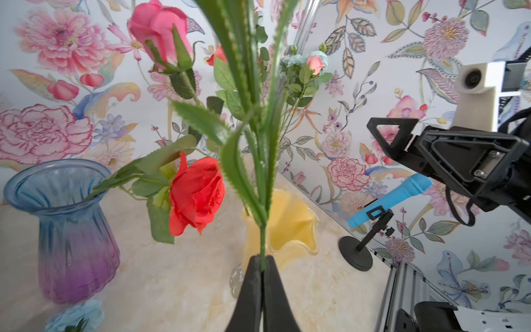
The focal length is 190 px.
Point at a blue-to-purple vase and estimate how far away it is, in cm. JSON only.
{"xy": [47, 190], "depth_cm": 25.9}
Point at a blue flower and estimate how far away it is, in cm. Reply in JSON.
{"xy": [89, 311], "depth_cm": 28.6}
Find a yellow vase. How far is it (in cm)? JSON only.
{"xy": [290, 230], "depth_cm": 37.9}
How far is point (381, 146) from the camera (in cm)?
29.2
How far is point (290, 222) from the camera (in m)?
0.38
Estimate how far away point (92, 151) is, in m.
0.47
